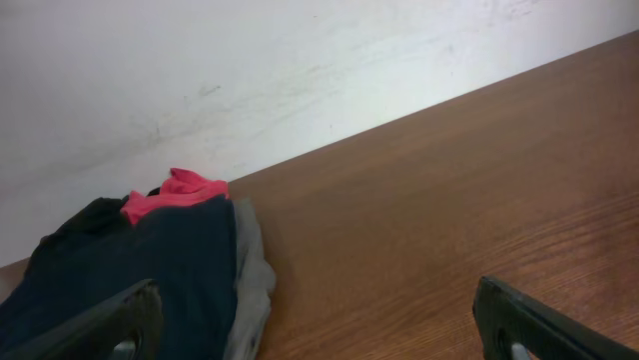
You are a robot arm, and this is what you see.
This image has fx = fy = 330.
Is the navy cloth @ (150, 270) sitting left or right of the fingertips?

left

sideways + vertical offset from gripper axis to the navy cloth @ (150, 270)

7.3 inches to the left / 6.7 inches down

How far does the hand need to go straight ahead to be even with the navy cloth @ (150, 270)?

approximately 8.0 inches

